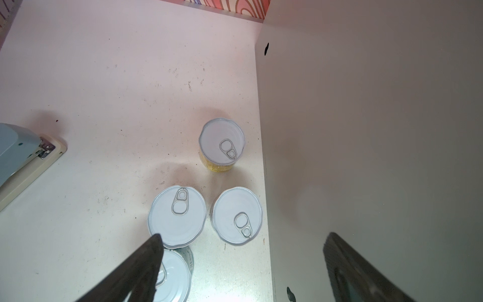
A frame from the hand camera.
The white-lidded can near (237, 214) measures 7.3 centimeters across.
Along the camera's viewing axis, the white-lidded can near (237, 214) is 24.3 centimeters out.
